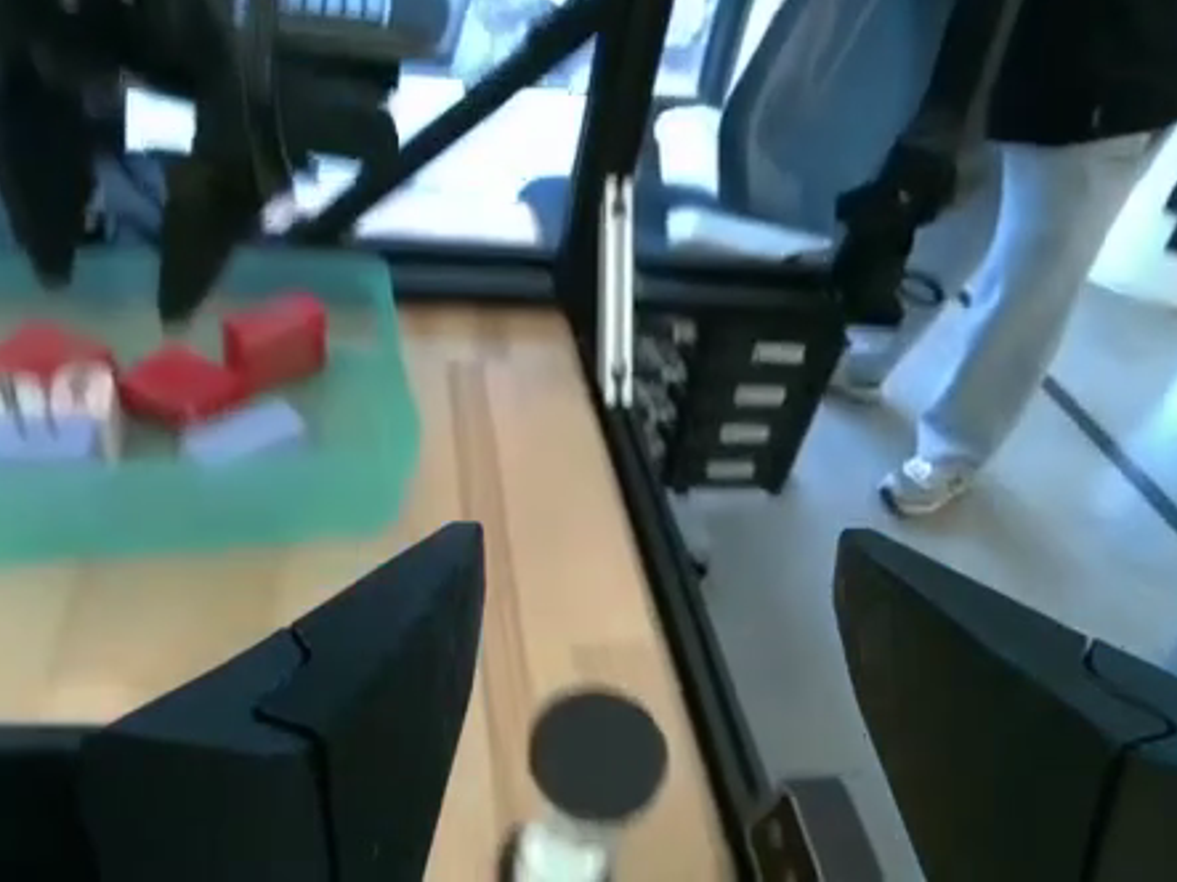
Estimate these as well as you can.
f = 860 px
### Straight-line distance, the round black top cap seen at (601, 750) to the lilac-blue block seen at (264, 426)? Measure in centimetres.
Roughly 26 cm.

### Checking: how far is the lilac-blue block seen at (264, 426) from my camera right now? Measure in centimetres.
Roughly 45 cm.

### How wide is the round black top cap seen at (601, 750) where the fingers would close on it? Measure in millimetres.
Roughly 44 mm.

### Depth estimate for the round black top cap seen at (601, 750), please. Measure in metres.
Roughly 0.28 m.

